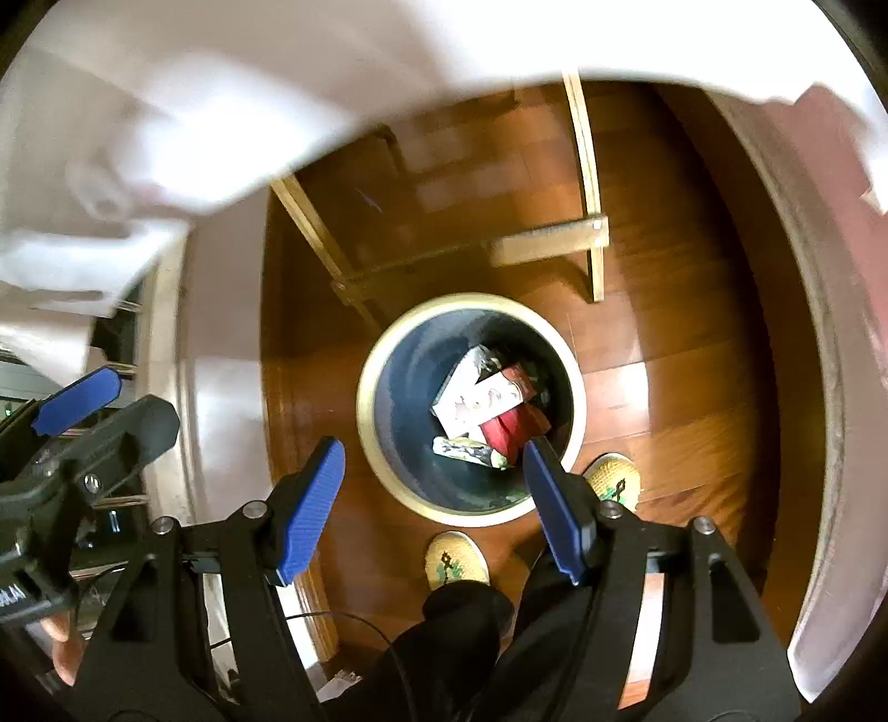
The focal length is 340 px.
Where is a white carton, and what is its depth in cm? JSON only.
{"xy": [477, 405], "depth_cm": 47.6}
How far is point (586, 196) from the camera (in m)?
0.378
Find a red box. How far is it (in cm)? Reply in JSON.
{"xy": [508, 432], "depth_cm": 48.4}
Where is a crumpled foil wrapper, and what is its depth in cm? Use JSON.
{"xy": [469, 451], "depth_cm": 48.0}
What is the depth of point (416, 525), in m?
0.592
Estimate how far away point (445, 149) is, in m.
0.699
